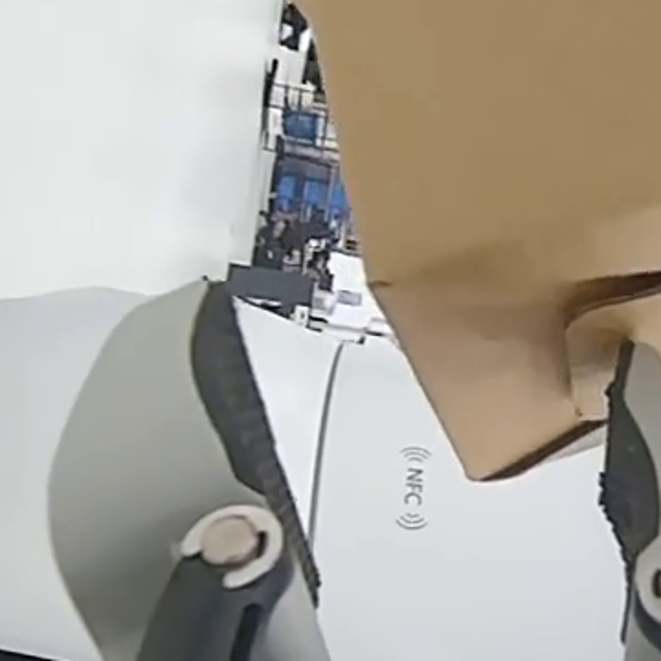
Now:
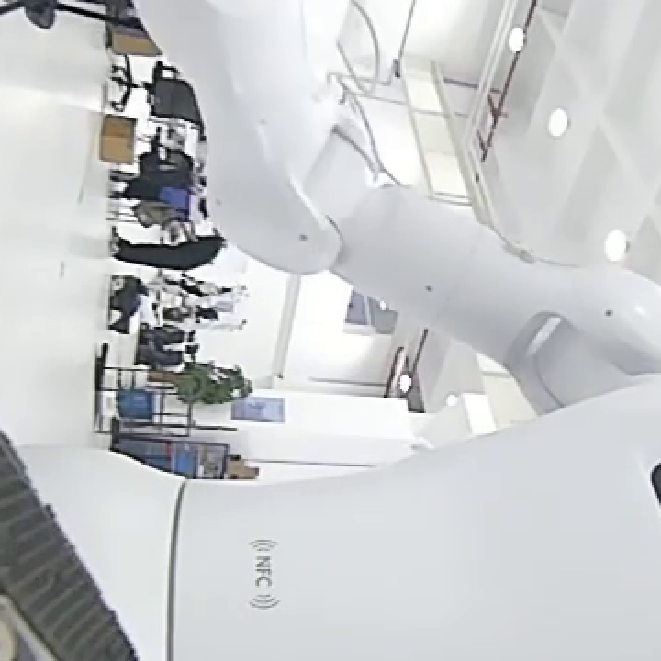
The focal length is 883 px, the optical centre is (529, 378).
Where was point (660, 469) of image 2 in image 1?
out of view
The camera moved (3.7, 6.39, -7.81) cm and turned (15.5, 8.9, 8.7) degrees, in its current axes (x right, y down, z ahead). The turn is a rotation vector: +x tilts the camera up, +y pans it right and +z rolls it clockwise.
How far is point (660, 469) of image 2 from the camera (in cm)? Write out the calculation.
Same point in image 1: out of view, so can't triangulate
Estimated depth ~ 49.6 cm
